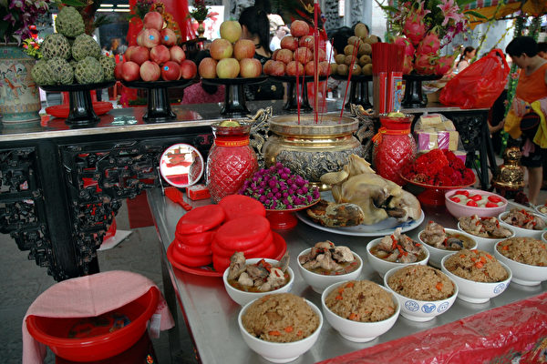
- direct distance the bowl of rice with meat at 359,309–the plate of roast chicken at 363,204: 15.8 inches
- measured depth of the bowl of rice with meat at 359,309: 36.1 inches
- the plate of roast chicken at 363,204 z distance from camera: 50.2 inches
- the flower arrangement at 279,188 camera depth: 51.7 inches
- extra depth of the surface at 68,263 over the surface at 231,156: 9.3 inches
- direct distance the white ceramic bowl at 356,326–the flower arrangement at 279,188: 19.4 inches
